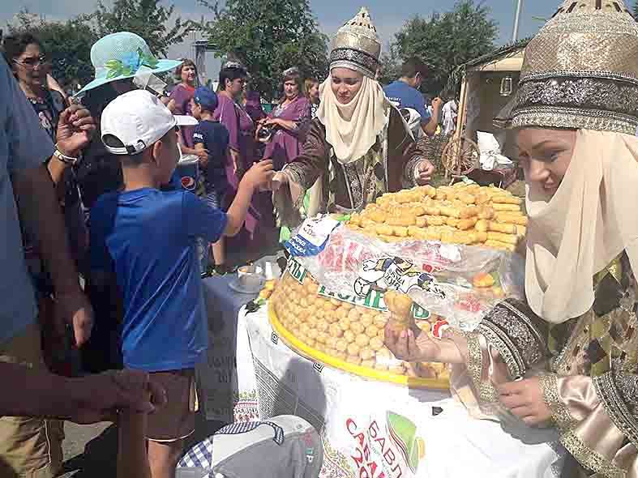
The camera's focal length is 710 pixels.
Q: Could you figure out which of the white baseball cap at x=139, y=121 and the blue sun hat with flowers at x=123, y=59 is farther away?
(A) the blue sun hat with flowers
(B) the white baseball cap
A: (A)
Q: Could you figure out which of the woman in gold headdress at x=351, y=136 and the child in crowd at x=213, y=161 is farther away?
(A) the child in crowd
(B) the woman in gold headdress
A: (A)
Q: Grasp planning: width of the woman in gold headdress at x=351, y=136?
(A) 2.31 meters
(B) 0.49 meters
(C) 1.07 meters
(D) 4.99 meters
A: (B)
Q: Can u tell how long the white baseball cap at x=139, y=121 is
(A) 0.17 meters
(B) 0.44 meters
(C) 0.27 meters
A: (C)
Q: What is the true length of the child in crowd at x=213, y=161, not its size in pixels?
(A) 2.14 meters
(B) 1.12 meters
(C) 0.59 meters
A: (B)
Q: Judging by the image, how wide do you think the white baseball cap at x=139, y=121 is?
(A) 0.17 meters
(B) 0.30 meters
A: (A)
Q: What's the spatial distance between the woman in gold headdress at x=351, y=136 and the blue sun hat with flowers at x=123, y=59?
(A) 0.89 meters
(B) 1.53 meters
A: (A)
